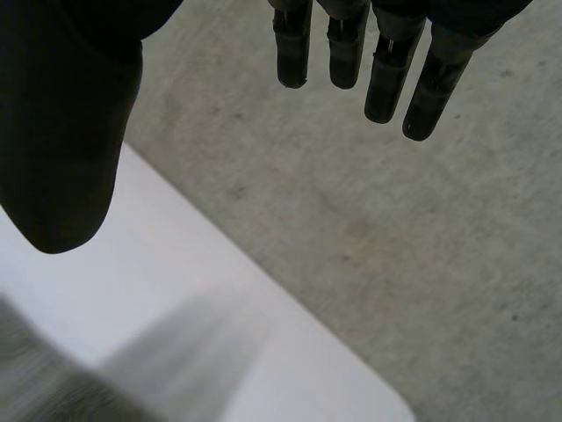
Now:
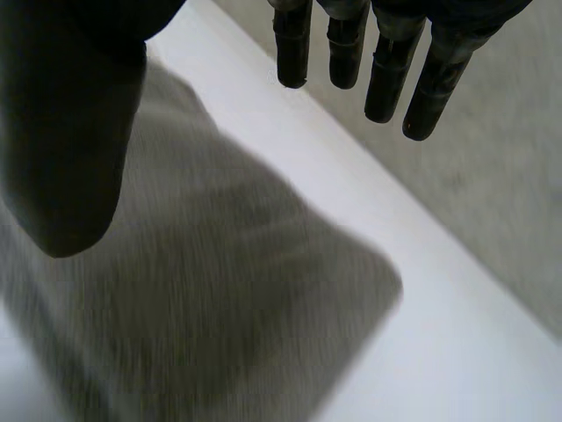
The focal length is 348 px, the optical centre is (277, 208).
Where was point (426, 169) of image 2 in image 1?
[209, 180]
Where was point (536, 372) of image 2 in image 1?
[311, 384]
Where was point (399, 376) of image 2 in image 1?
out of view
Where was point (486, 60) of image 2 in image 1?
[250, 65]
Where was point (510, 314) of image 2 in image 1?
[296, 325]
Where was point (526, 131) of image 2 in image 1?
[292, 137]
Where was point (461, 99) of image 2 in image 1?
[232, 106]
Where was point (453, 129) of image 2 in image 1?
[229, 137]
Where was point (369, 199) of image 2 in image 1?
[130, 219]
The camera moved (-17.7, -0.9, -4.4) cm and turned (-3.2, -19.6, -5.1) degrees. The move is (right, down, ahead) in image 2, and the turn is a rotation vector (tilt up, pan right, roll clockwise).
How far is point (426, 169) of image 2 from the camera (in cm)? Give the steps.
In image 1: (209, 180)
Lens distortion: small
Without the rotation = (209, 180) rotated by (3.2, 19.6, 5.1) degrees = (333, 160)
Disparity in x = 333 − 426 = -93 px
Pixels from centre = 333 − 277 = 56 px
Depth = (focal length × move right − pixels from centre × move ahead) ÷ disparity = (348 × (-17.7) − 56 × (-4.4)) ÷ (-93) = (-6159.6 − (-246.4)) ÷ (-93) = -5913.2 ÷ (-93) = 63.6 cm
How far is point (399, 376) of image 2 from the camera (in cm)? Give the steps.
In image 1: out of view, so can't triangulate
Depth by eye ≈ 34.9 cm
